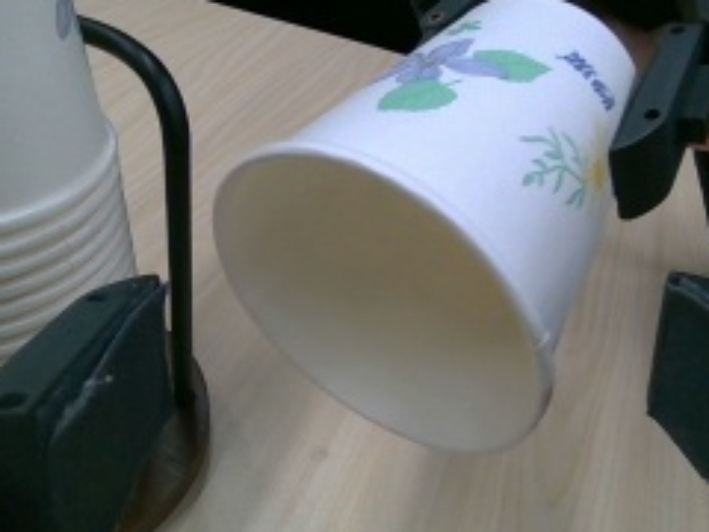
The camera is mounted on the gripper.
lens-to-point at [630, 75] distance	14 centimeters
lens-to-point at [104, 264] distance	16 centimeters
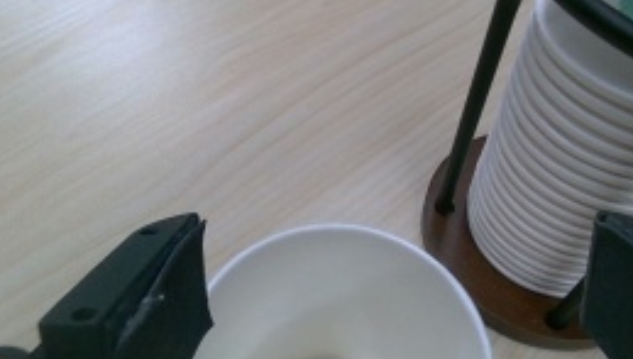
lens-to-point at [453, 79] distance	29 centimeters
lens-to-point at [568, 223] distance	17 centimeters
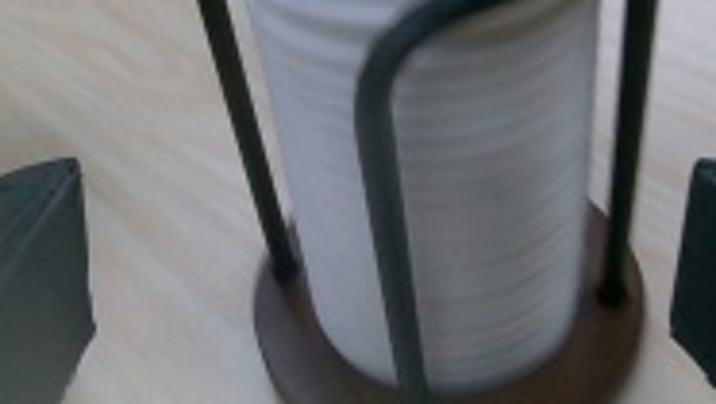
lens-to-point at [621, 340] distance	22 centimeters
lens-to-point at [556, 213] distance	18 centimeters
